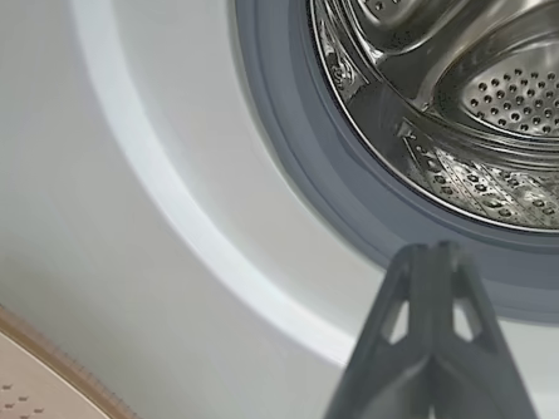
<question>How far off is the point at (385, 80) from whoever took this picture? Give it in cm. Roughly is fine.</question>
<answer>74 centimetres.</answer>
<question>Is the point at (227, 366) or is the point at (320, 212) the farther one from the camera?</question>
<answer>The point at (227, 366).</answer>
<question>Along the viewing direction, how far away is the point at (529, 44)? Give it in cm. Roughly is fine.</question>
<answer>67 centimetres.</answer>
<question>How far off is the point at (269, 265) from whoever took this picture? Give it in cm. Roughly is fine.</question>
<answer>43 centimetres.</answer>
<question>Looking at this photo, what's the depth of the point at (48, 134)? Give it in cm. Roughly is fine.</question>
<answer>41 centimetres.</answer>
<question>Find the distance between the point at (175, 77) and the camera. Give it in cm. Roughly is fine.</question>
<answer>38 centimetres.</answer>
